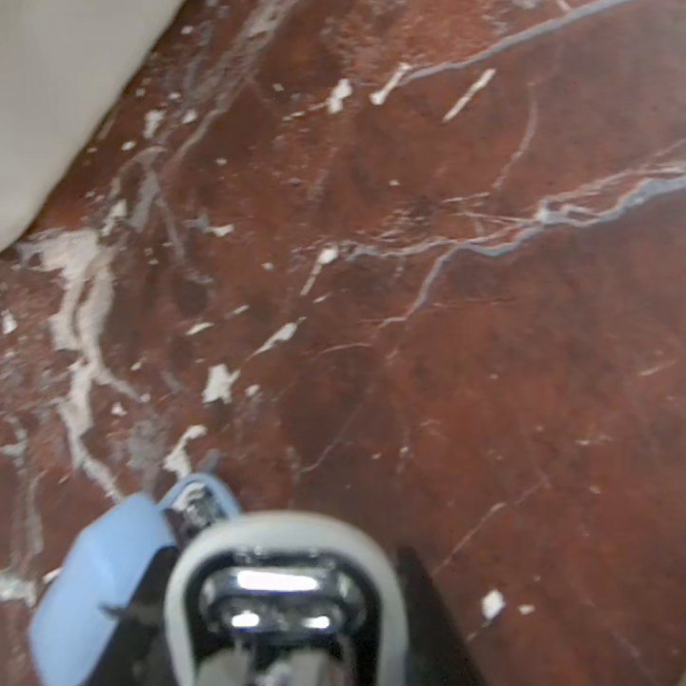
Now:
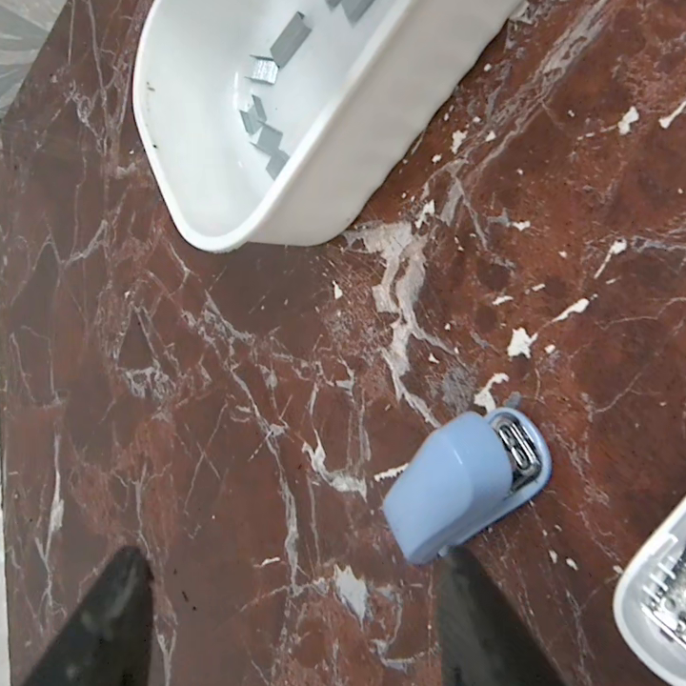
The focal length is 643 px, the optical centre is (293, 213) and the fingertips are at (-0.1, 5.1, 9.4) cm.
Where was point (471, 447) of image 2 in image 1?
[129, 549]
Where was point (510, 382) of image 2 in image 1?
[207, 437]
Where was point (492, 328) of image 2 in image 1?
[187, 365]
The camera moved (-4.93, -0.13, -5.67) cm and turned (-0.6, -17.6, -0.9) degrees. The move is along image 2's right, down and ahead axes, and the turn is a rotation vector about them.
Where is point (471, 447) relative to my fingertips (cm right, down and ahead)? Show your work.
Same point in image 1: (129, 549)
Lens distortion: small
With the camera's turn undone = (129, 549) rotated by (0.6, 17.6, 0.9) degrees = (325, 529)
Parallax in x = 325 - 471 = -146 px
Pixels from centre = 325 - 293 = 32 px
Depth = (focal length × move right - pixels from centre × move ahead) / parallax = (643 × (-4.93) - 32 × (-5.67)) / (-146) = (-3169.99 - (-181.44)) / (-146) = -2988.55 / (-146) = 20.5 cm
Right of the camera ≈ 5.7 cm
Down from the camera ≈ 7.0 cm
Offset = (right, down, depth) - fingertips = (5.7, 7.0, 20.5) - (-0.1, 5.1, 9.4) = (5.8, 1.9, 11.1) cm
Would the fingertips close on that exact spot? no
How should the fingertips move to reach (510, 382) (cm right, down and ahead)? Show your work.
Same point in image 1: (207, 437)
Lens distortion: small
With the camera's turn undone = (207, 437) rotated by (0.6, 17.6, 0.9) degrees = (403, 431)
Parallax in x = 403 - 510 = -107 px
Pixels from centre = 403 - 293 = 110 px
Depth = (focal length × move right - pixels from centre × move ahead) / parallax = (643 × (-4.93) - 110 × (-5.67)) / (-107) = (-3169.99 - (-623.7)) / (-107) = -2546.29 / (-107) = 23.8 cm
Right of the camera ≈ 8.0 cm
Down from the camera ≈ 5.8 cm
Offset = (right, down, depth) - fingertips = (8.0, 5.8, 23.8) - (-0.1, 5.1, 9.4) = (8.1, 0.7, 14.4) cm
Would the fingertips close on that exact spot? no
